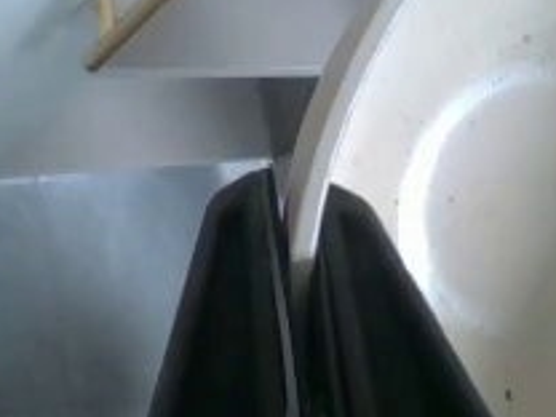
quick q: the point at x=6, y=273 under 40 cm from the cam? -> no
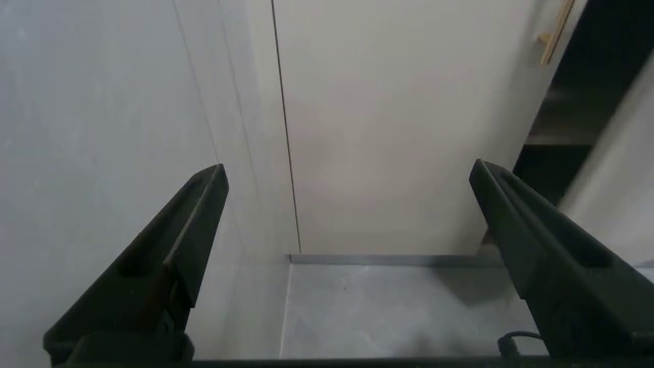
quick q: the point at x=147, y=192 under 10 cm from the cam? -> no
